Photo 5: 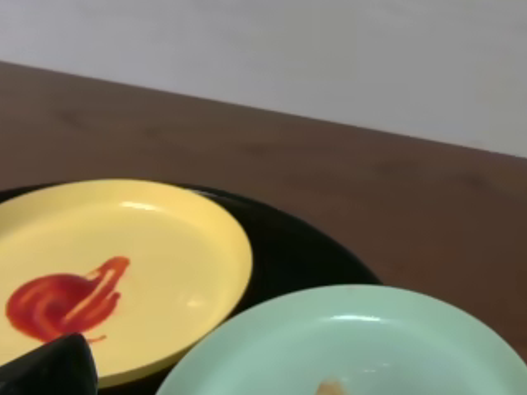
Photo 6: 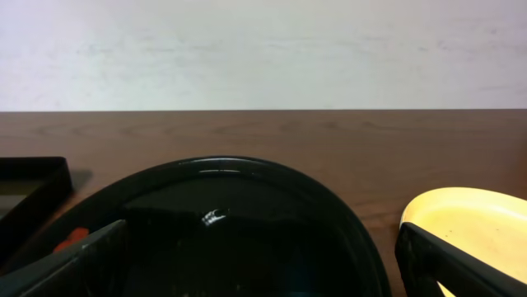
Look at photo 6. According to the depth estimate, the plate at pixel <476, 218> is 30.7 centimeters from the camera.
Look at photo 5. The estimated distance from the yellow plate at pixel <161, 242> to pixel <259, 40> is 29.2 centimeters.
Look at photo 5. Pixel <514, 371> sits 26.0 centimeters from the camera.
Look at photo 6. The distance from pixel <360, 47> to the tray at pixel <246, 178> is 37.1 centimeters.
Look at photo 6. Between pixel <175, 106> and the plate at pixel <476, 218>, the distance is 57.1 centimeters.
